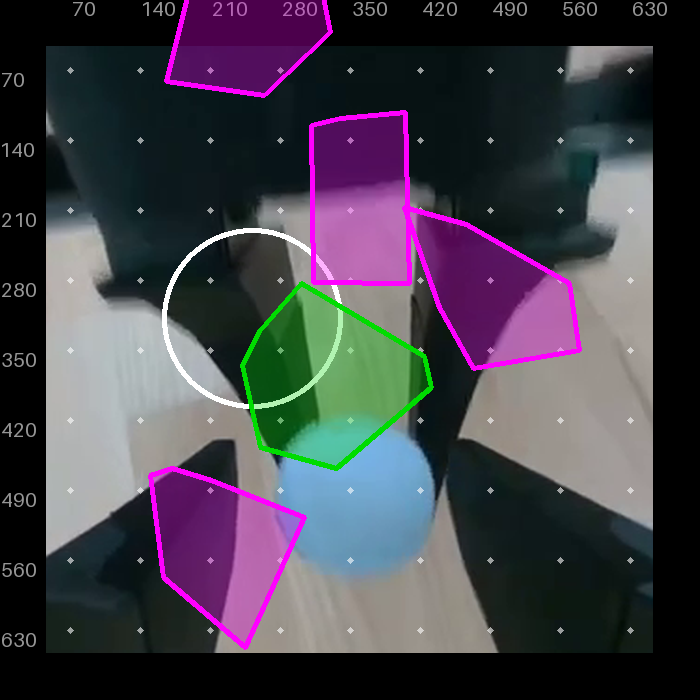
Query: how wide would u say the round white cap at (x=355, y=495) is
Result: 3cm
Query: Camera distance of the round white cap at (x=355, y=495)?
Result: 10cm
